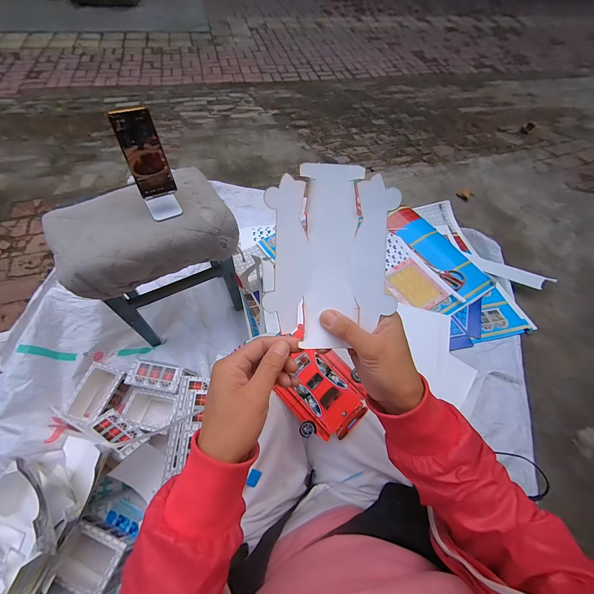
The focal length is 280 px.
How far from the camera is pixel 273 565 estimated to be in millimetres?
326

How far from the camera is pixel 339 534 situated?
0.34 metres

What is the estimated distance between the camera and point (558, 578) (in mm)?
224

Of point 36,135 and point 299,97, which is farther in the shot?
point 299,97

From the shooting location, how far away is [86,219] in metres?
0.60

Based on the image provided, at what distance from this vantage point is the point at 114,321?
90.7 cm

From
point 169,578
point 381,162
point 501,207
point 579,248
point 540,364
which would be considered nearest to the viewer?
point 169,578

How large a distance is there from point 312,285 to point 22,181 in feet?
5.53

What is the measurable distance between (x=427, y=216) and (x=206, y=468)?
1.31m

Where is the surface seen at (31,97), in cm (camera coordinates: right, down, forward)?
(-176.1, -132.4, 188.3)

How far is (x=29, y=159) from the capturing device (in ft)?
4.54

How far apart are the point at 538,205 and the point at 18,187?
2.30 meters

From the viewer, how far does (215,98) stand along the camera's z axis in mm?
2073

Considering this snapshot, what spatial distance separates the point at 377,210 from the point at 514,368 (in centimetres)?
88.9

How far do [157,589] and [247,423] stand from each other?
126 millimetres

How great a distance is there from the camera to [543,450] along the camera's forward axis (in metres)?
0.74

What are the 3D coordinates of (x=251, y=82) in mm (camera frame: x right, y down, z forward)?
(-371, -1740, 2301)

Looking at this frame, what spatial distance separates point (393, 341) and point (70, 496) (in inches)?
32.56

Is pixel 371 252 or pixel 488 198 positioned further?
pixel 488 198

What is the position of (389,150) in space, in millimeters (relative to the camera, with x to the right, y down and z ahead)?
(513, -815, 1579)

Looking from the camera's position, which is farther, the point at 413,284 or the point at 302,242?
the point at 413,284

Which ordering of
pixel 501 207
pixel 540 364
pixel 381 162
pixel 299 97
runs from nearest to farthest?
pixel 540 364 < pixel 501 207 < pixel 381 162 < pixel 299 97

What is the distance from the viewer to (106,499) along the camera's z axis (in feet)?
2.39
